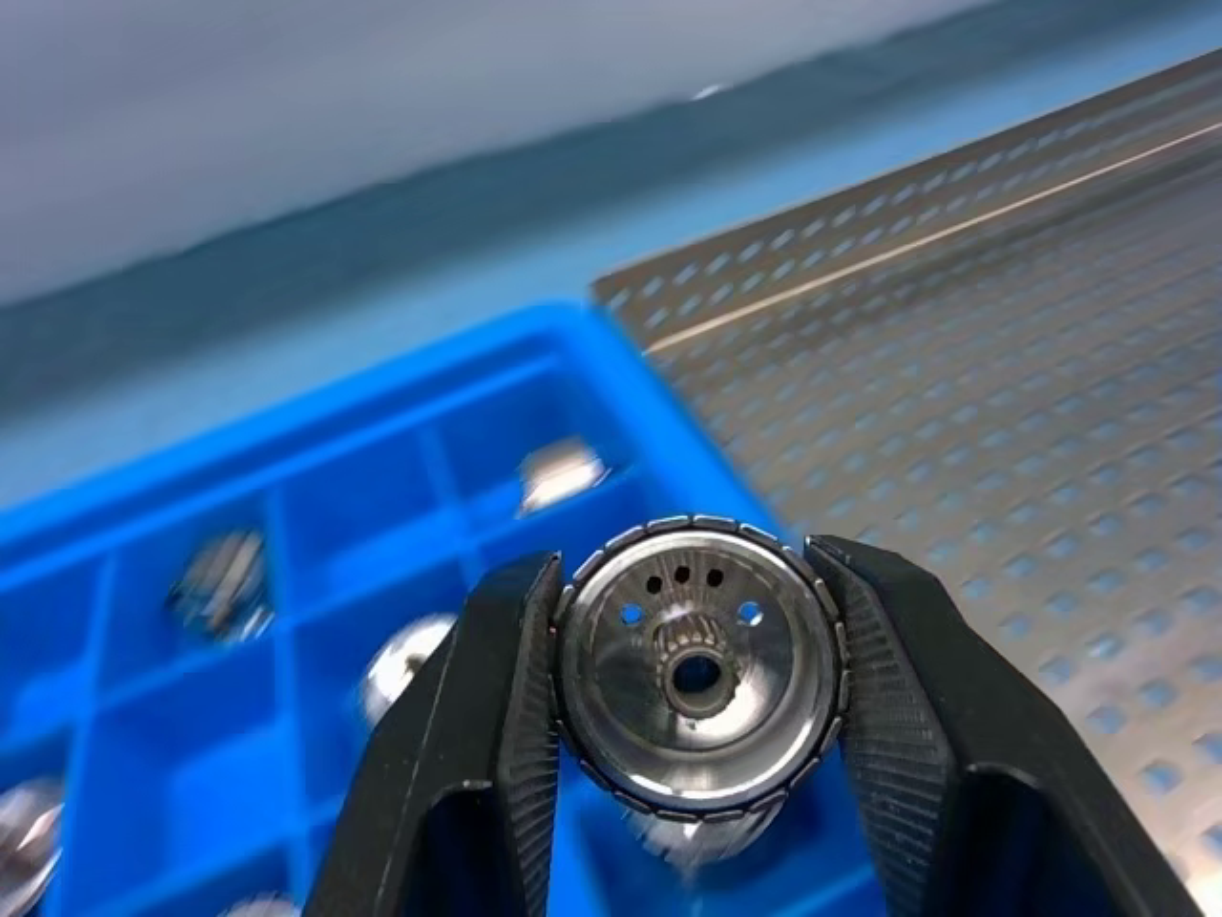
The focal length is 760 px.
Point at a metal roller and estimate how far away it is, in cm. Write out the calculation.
Location: (701, 661)
Endpoints: (599, 549), (793, 786)
Size in the image = √((793 - 599)² + (786 - 549)²) = 306 px
True size ≈ 3.6 cm
Distance from the camera = focal length · true size / size in the image = 760 · 3.6 / 306 = 8.9 cm
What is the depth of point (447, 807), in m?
0.062
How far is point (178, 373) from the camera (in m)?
0.377
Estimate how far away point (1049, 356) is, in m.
0.274
